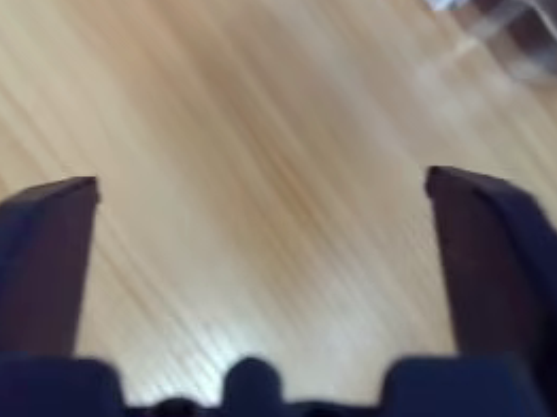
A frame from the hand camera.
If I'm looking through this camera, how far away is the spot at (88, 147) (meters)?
0.277
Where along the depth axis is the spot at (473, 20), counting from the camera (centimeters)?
26.1
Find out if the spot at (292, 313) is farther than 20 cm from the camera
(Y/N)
Y.
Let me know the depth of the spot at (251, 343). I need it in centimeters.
28.2
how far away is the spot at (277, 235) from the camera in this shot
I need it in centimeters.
27.9
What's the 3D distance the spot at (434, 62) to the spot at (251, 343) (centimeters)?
14.6
